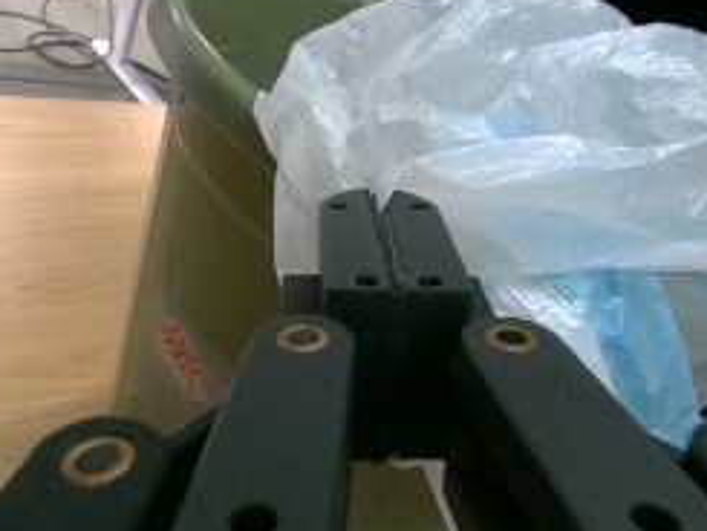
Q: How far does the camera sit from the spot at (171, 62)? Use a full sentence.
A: The spot at (171, 62) appears at a camera distance of 14.3 cm.
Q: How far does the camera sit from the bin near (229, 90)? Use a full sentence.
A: The bin near (229, 90) appears at a camera distance of 12.7 cm.
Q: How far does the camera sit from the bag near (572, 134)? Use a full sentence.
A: The bag near (572, 134) appears at a camera distance of 14.3 cm.
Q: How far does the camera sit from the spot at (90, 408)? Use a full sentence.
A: The spot at (90, 408) appears at a camera distance of 28.5 cm.
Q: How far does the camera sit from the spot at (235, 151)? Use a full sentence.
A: The spot at (235, 151) appears at a camera distance of 13.7 cm.
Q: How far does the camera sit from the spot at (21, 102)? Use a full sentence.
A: The spot at (21, 102) appears at a camera distance of 46.6 cm.
